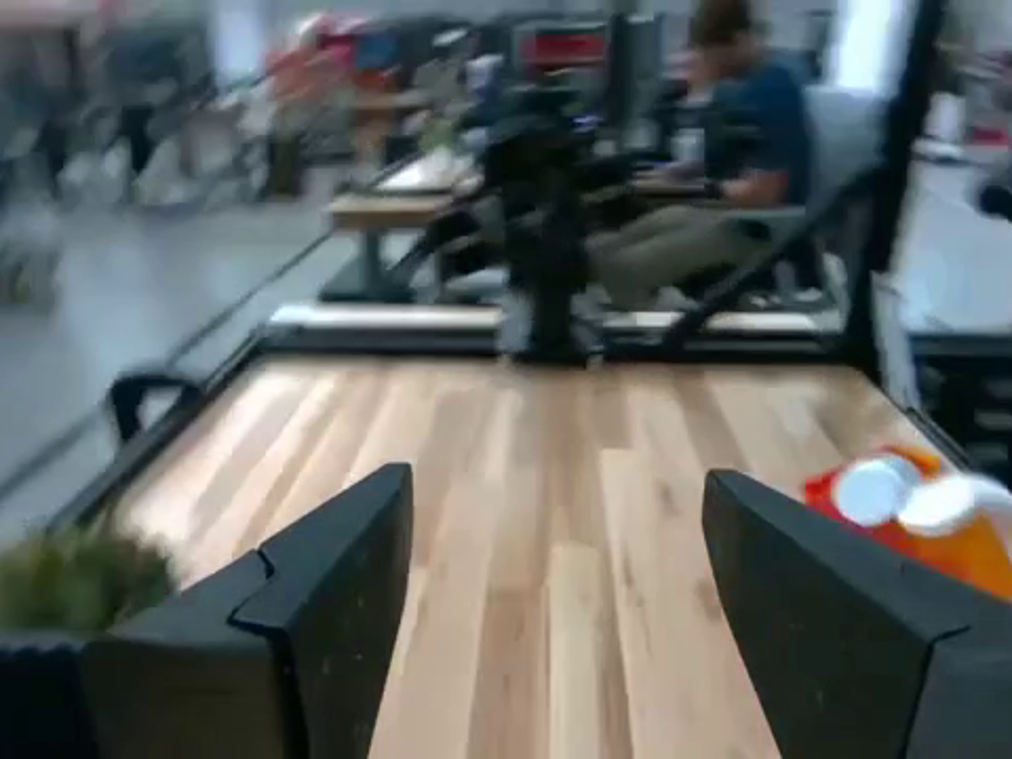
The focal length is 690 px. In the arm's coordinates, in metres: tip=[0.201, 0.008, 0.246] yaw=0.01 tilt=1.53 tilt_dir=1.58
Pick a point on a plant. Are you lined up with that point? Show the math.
Plant: pixel (83, 576)
Going straight down, the gripper lands: below the picture
Offset right in the picture ≈ -0.221 m
Offset up in the picture ≈ 0.179 m
Picture right, in the arm's axes = (cos(yaw), sin(yaw)) = (cos(0.01), sin(0.01)) = (1.000, 0.010)
Picture up, in the arm's axes = (-sin(yaw), cos(yaw)) = (-0.010, 1.000)
Move = offset right · picture right + offset up · picture up = -0.221 · (1.000, 0.010) + 0.179 · (-0.010, 1.000) = (-0.223, 0.177) m
New position = tip + move = (0.201, 0.008) + (-0.223, 0.177) = (-0.022, 0.185) m
Length of the move = √((-0.223)² + 0.177²) = 0.285 m
Lined up (within 0.02 m)? 0.285 ≥ 0.02, so no
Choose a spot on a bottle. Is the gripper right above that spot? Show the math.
Bottle: pixel (962, 517)
Going straight down, the gripper lands: below the picture
Offset right in the picture ≈ 0.248 m
Offset up in the picture ≈ 0.235 m
Picture right, in the arm's axes = (cos(yaw), sin(yaw)) = (cos(0.01), sin(0.01)) = (1.000, 0.010)
Picture up, in the arm's axes = (-sin(yaw), cos(yaw)) = (-0.010, 1.000)
Move = offset right · picture right + offset up · picture up = 0.248 · (1.000, 0.010) + 0.235 · (-0.010, 1.000) = (0.246, 0.237) m
New position = tip + move = (0.201, 0.008) + (0.246, 0.237) = (0.447, 0.245) m
Length of the move = √(0.246² + 0.237²) = 0.342 m
Lined up (within 0.02 m)? 0.342 ≥ 0.02, so no
